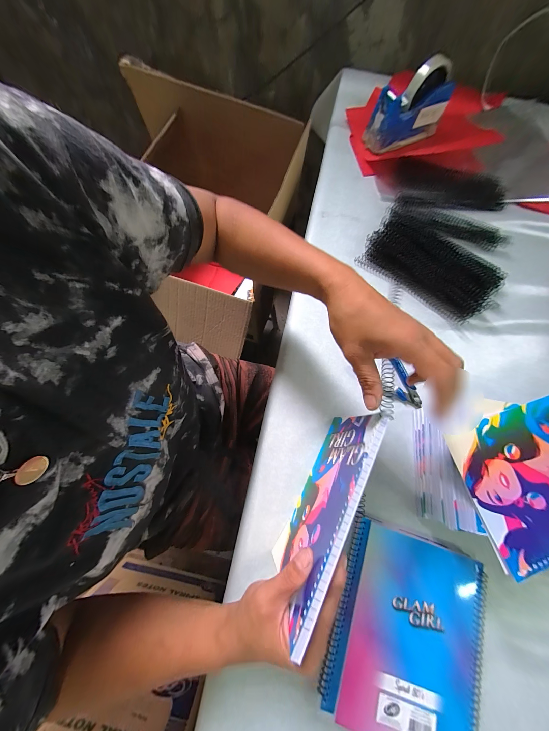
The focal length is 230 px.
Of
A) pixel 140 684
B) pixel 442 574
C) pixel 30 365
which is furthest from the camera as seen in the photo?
pixel 442 574

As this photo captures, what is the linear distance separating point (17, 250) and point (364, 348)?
0.787 feet

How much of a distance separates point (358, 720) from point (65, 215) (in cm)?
53.0

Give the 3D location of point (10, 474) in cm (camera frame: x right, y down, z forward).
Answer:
(-15.3, 6.4, 13.6)

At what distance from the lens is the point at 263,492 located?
0.324m

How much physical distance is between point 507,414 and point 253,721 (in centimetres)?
45.4

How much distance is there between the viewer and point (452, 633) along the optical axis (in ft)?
0.899

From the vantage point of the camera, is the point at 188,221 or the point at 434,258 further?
the point at 434,258

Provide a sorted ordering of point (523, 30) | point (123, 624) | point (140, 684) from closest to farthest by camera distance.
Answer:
point (140, 684), point (123, 624), point (523, 30)

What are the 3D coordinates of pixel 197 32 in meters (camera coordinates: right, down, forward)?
(-0.207, -0.897, 0.630)

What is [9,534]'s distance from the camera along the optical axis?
15.0cm

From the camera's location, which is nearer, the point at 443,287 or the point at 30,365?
the point at 30,365

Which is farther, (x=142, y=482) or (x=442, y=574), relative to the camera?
(x=442, y=574)

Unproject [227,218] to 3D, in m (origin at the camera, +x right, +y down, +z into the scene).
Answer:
(-0.054, -0.168, 0.267)

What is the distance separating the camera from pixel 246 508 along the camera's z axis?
32.3 cm

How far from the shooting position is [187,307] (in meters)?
0.583

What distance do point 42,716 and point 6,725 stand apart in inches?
1.30

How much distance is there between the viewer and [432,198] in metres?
0.463

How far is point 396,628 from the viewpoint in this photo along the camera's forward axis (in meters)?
0.275

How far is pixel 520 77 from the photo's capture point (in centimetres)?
62.0

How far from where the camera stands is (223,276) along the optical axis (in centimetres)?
73.6

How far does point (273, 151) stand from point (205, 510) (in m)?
0.767

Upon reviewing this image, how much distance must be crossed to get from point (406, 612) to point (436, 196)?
0.677 metres
